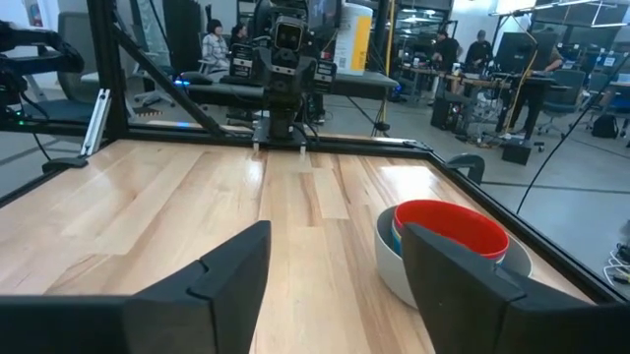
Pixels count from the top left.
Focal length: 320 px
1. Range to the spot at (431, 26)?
~4.654 meters.
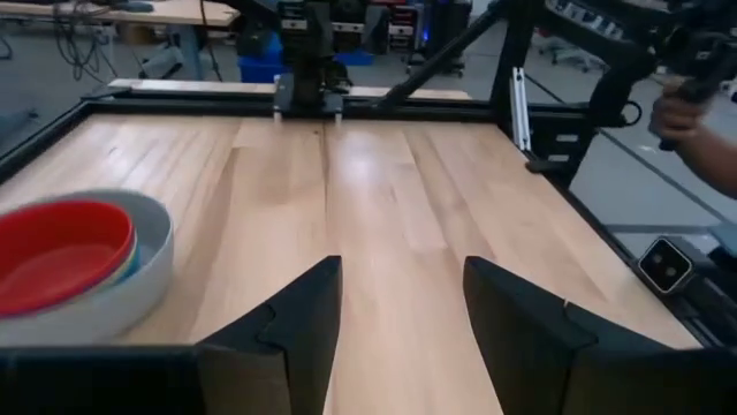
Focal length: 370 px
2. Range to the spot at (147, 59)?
~3.148 meters.
